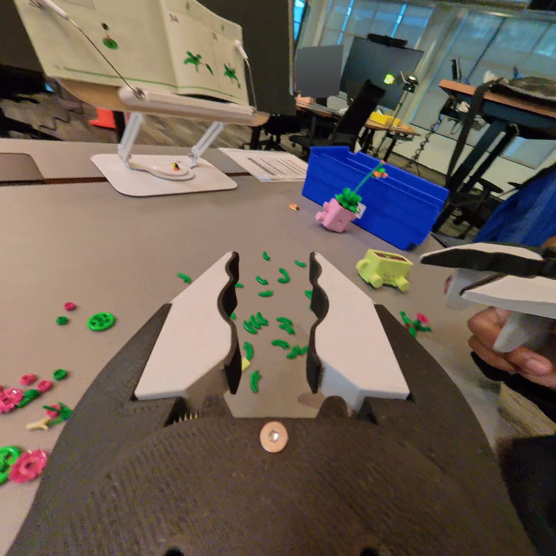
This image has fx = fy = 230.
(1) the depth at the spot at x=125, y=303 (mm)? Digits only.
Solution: 227
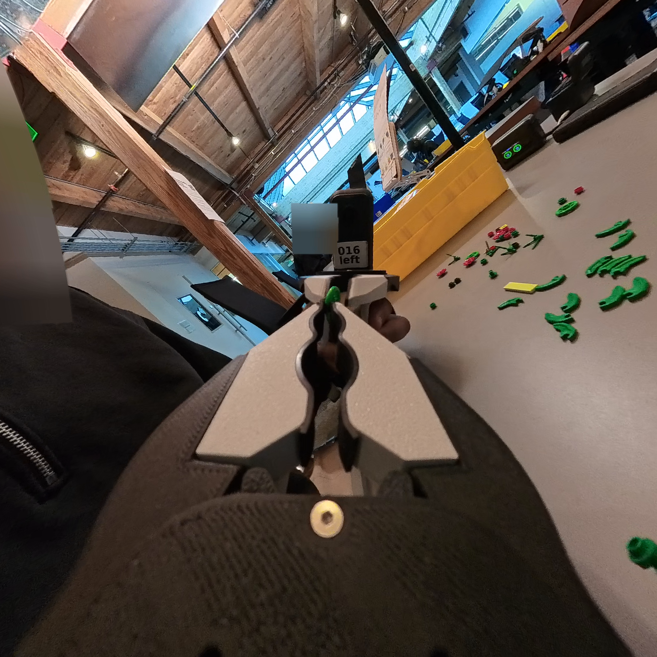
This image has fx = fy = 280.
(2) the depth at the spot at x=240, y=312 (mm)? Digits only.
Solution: 1215
